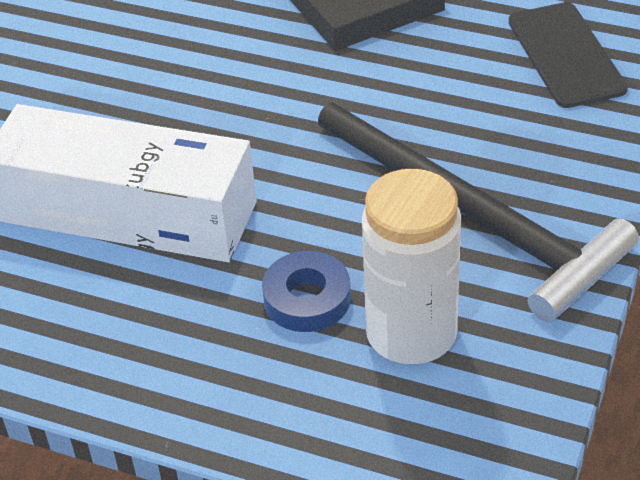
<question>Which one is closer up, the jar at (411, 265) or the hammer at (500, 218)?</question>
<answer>The jar is closer to the camera.</answer>
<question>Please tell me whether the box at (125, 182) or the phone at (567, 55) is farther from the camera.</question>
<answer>The phone.</answer>
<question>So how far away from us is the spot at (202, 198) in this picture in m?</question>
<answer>1.120 m.</answer>
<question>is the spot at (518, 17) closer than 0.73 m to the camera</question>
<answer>no</answer>
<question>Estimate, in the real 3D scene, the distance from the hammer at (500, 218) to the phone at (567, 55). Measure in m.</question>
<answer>Somewhere around 0.240 m.</answer>
